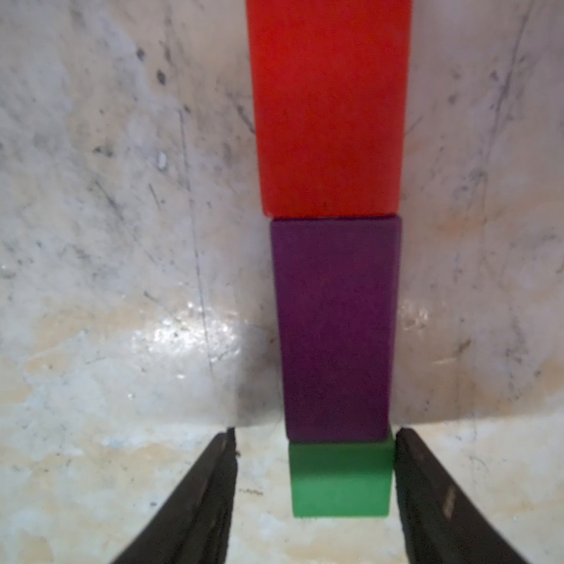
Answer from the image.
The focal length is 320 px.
1. How much approach distance remains between the fingertips and the red block @ column 329, row 108?
About 0.006 m
2. Need the left-right offset of the red block @ column 329, row 108 wrt the fingertips.
Right: 0.003 m
3. How far left or right should I steer the arm to line up with the small green block @ column 340, row 479?
Right: 0.009 m
4. how far the purple block @ column 336, row 326 from gripper fingers
About 0.043 m
